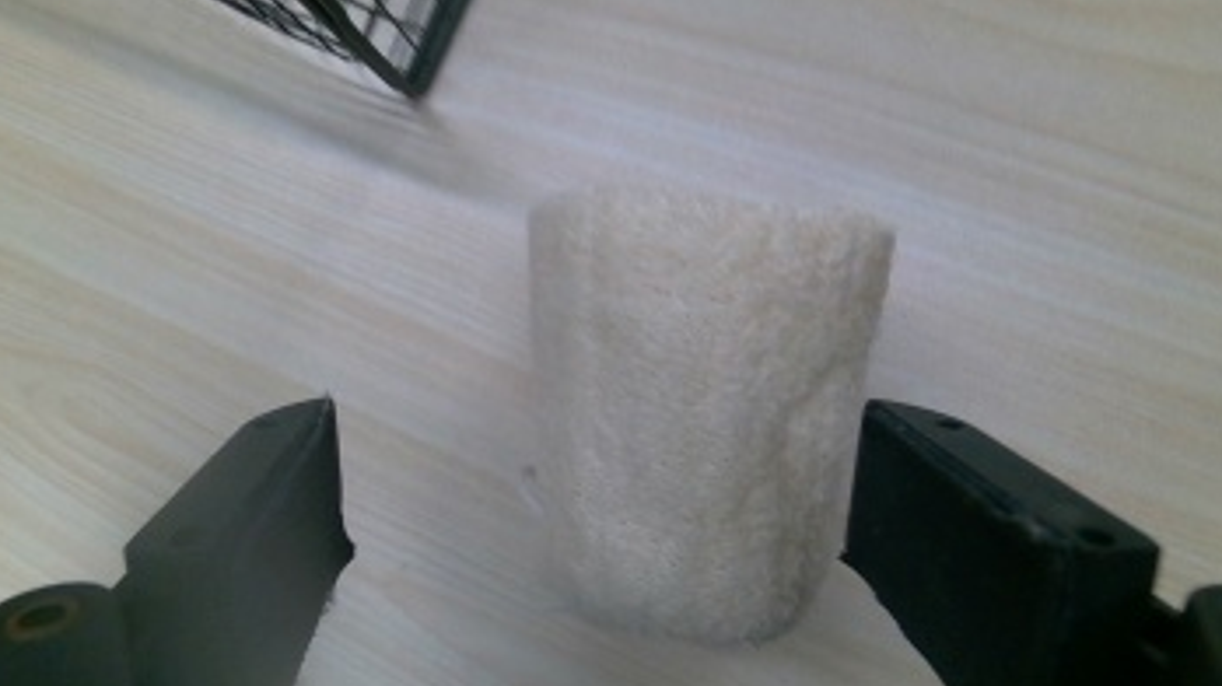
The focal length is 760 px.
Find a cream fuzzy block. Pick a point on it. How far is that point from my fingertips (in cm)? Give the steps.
Where the fingertips would meet: at (587, 442), depth ≈ 11.2 cm
Cream fuzzy block: at (709, 407), depth ≈ 12.3 cm
Forward = object depth − fingertip depth = 12.3 − 11.2 = 1.1 cm
Right of the fingertips ≈ 2.0 cm
Down from the fingertips ≈ -0.5 cm
Distance = √(forward² + right² + down²) = √(1.1² + 2.0² + (-0.5)²) = 2.3 cm
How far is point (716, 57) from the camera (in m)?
0.183
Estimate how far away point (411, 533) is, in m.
0.199
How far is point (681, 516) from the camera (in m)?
0.127
